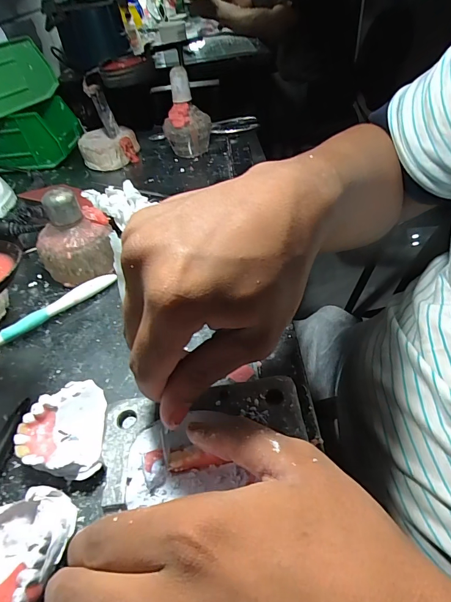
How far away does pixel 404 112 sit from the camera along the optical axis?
304mm

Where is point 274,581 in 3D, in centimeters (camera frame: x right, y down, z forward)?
(1.6, 8.9, 11.4)

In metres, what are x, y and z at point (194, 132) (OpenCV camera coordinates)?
(-0.048, -0.257, 0.548)

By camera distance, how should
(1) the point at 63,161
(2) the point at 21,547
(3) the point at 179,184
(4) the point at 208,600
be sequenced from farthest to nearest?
(1) the point at 63,161 > (3) the point at 179,184 > (2) the point at 21,547 > (4) the point at 208,600

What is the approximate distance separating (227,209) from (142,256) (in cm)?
4.6

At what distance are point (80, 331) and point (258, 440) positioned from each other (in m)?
0.218

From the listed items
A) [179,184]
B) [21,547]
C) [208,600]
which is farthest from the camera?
[179,184]

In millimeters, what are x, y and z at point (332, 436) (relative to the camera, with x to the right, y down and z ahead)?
(113, 143, 378)

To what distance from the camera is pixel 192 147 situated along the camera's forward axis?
22.30 inches

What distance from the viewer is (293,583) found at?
11.4 cm

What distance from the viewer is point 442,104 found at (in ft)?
0.908

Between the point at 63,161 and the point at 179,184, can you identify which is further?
the point at 63,161

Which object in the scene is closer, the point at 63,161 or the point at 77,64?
the point at 63,161

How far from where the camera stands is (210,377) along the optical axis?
0.604ft

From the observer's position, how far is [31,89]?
1.805ft

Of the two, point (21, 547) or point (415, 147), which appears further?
point (415, 147)

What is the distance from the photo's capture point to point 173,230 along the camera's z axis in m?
0.158

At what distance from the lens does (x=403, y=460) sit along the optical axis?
26.3 cm

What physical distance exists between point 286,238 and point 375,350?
0.208m

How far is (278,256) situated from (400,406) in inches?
7.45

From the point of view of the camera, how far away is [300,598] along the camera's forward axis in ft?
0.365

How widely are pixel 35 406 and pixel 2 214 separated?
1.079 ft

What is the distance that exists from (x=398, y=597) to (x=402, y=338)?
0.737 feet
